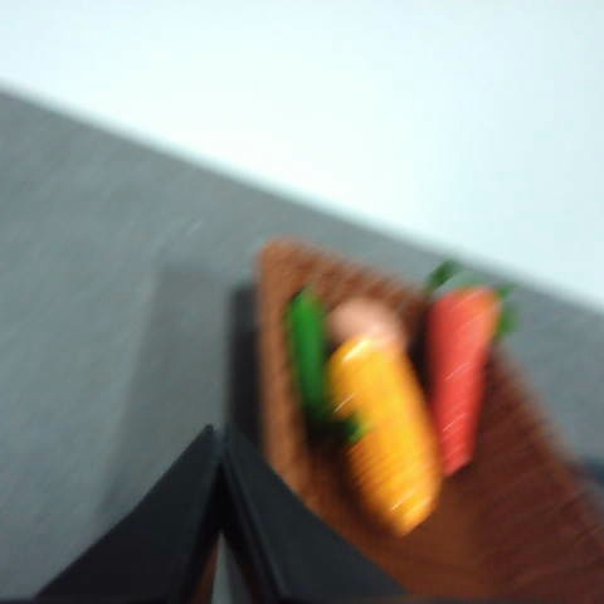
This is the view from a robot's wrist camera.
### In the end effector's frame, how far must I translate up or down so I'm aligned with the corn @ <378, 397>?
down 0.096 meters

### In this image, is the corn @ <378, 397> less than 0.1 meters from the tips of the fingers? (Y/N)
N

